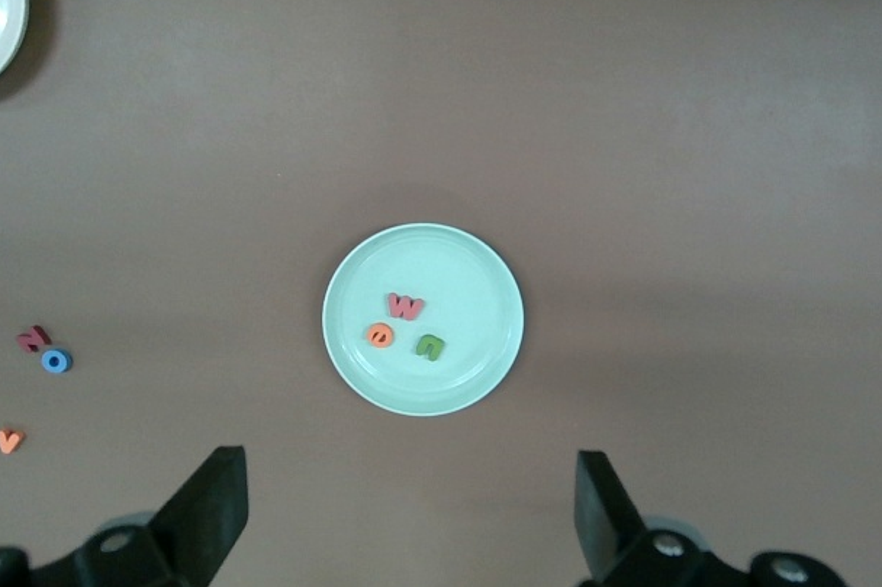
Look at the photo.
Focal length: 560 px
Find: distance between gripper tips and the green plate at (x=422, y=319).
a) 0.29 meters
b) 0.41 meters
b

